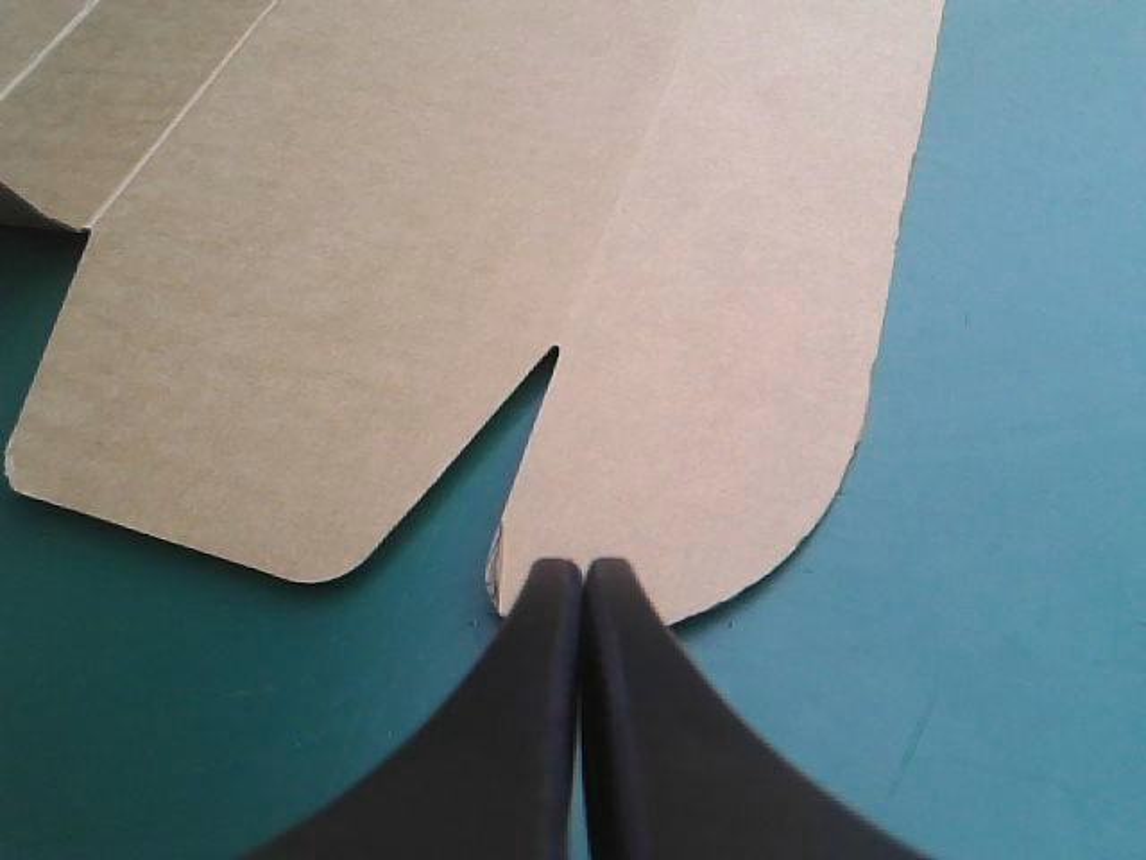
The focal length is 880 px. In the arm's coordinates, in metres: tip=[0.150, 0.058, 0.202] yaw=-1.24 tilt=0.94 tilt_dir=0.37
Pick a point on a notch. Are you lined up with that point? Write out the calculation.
Notch: pixel (539, 384)
Where the gripper would land, going straight down: (597, 782)
Error right in the image ~ -0.019 m
Error up in the image ~ 0.118 m
Image right, in the arm's axes = (cos(yaw), sin(yaw)) = (cos(-1.24), sin(-1.24)) = (0.325, -0.946)
Image up, in the arm's axes = (-sin(yaw), cos(yaw)) = (0.946, 0.325)
Move = error right * image right + error up * image up = -0.019 * (0.325, -0.946) + 0.118 * (0.946, 0.325) = (0.105, 0.056) m
Goal = tip + move = (0.150, 0.058) + (0.105, 0.056) = (0.255, 0.114) m
Length of the move = sqrt(0.105**2 + 0.056**2) = 0.119 m
Lined up (within 0.02 m)? 0.119 >= 0.02, so no
